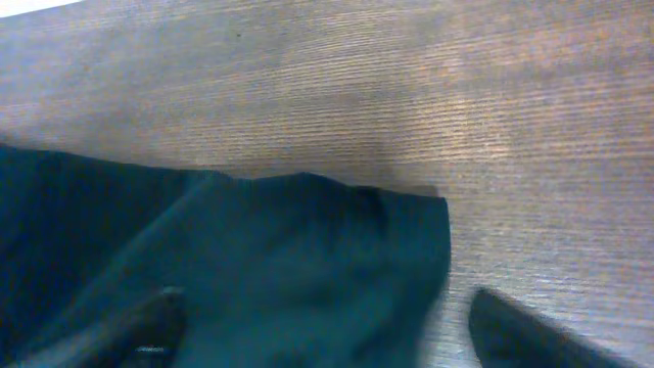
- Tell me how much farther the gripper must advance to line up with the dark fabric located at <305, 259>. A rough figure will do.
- 8 centimeters.
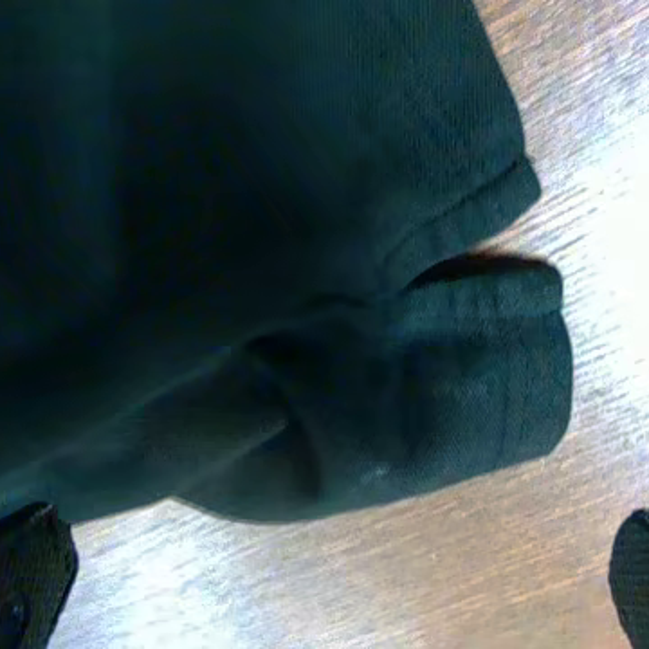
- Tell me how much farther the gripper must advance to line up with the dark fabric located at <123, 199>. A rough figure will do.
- 5 centimeters.
